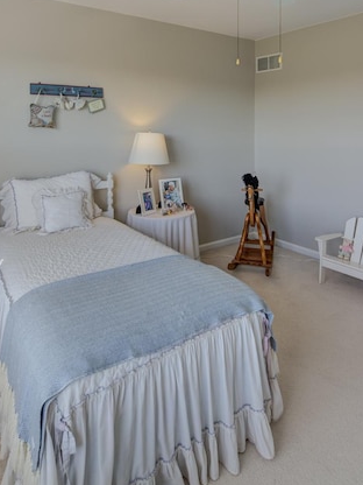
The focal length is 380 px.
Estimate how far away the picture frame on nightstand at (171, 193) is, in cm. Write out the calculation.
Opposite edges: (172, 177), (171, 208)
True size: about 32.0 cm
Size in the image = sqrt((172 - 171)^2 + (208 - 177)^2) = 31 px
Depth = focal length * true size / size in the image = 380 * 32.0 / 31 = 392.3 cm
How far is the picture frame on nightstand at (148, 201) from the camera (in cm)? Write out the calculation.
Opposite edges: (147, 187), (147, 214)
True size: about 26.3 cm
Size in the image = 214 - 187 = 27 px
Depth = focal length * true size / size in the image = 380 * 26.3 / 27 = 370.1 cm
